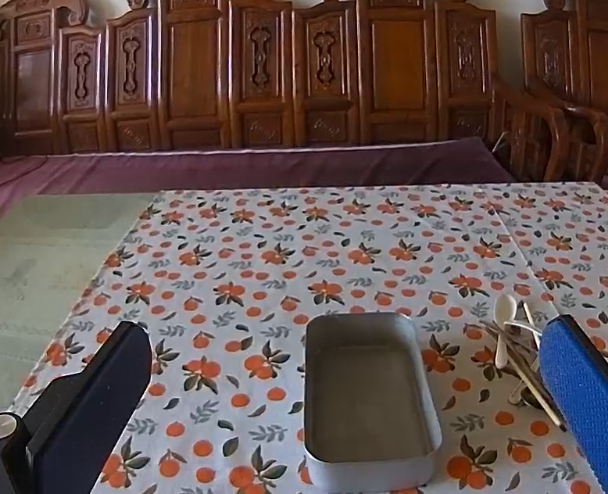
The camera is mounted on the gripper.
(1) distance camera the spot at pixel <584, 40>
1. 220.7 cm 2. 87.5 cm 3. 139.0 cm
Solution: 3.
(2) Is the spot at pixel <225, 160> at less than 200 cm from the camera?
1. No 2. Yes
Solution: 2.
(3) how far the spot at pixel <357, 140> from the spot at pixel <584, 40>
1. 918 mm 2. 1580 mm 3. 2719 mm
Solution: 1.
